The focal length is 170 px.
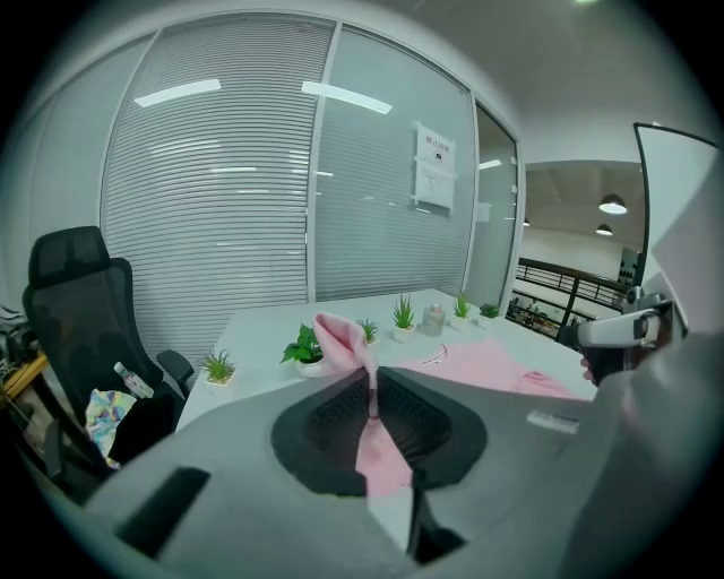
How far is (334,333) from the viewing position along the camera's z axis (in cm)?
12.7

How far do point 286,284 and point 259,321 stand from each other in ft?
0.756

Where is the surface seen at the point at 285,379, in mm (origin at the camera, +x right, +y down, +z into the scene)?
(-168, 191, 304)

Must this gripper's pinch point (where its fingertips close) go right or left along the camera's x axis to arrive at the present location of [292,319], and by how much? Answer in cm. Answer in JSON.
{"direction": "left", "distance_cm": 26.9}

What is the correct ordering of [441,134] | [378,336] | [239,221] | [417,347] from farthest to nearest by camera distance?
1. [441,134]
2. [239,221]
3. [378,336]
4. [417,347]

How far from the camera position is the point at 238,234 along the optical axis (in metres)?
0.571

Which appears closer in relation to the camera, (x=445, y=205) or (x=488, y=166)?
(x=445, y=205)

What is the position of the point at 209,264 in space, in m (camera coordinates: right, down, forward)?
(-0.646, -0.091, 0.548)

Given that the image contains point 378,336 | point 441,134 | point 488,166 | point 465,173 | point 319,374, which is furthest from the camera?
point 488,166

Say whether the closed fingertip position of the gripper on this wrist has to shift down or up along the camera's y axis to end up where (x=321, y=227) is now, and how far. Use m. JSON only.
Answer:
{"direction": "up", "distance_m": 0.310}

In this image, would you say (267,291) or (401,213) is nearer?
(267,291)

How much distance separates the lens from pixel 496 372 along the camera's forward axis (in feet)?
1.019

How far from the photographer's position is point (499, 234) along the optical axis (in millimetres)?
1502

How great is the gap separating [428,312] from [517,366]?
0.921ft

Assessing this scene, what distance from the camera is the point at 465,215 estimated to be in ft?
3.473

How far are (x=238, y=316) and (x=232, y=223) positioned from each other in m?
0.365

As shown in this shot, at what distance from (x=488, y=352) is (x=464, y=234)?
96.7 centimetres

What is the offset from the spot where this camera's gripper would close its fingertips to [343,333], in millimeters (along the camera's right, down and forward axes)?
(-26, -18, 15)

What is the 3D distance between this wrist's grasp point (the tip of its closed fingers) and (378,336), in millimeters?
389

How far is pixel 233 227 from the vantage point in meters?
0.556

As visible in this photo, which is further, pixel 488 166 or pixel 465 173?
pixel 488 166

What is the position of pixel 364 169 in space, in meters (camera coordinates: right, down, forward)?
(-0.015, -0.552, 0.710)

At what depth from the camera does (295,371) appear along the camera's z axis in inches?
12.93

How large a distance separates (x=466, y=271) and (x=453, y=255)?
22.2 centimetres

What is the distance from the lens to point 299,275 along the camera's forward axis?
723mm

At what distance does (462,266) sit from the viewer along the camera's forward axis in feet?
3.872

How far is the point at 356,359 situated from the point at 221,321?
82.9 cm
